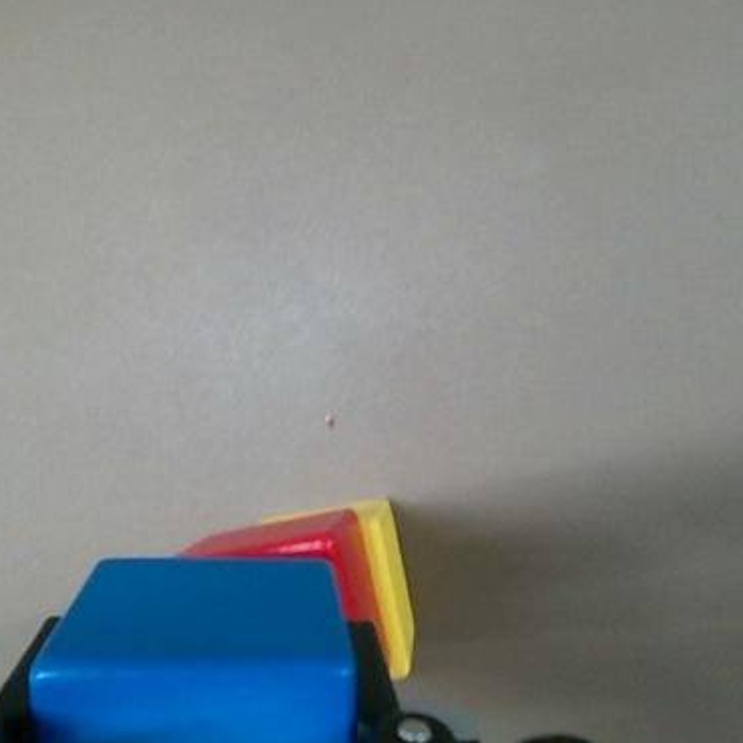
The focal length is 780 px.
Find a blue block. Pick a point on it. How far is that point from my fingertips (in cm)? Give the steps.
Where the fingertips would meet: at (215, 663), depth ≈ 16.4 cm
Blue block: at (191, 683), depth ≈ 11.8 cm
Forward = object depth - fingertip depth = 11.8 - 16.4 = -4.6 cm
Right of the fingertips ≈ 0.0 cm
Down from the fingertips ≈ -1.4 cm
Distance = sqrt(forward^2 + right^2 + down^2) = sqrt((-4.6)^2 + 0.0^2 + (-1.4)^2) = 4.8 cm
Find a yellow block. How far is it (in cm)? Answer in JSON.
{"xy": [374, 513], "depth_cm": 26.2}
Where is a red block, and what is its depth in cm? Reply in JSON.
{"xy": [326, 537], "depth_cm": 20.6}
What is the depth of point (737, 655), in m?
0.257
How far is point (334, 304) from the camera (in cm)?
29.0
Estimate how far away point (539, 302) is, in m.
0.273
